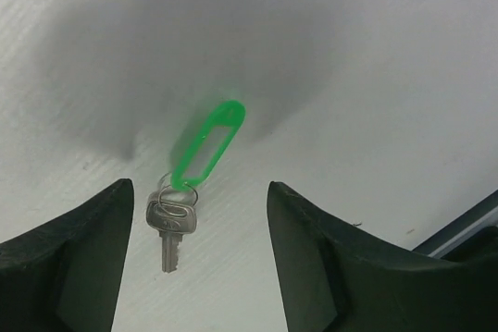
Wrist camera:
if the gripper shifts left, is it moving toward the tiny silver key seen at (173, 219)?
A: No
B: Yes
B
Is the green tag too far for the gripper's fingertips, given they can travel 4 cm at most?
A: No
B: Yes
A
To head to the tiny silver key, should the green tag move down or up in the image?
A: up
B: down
B
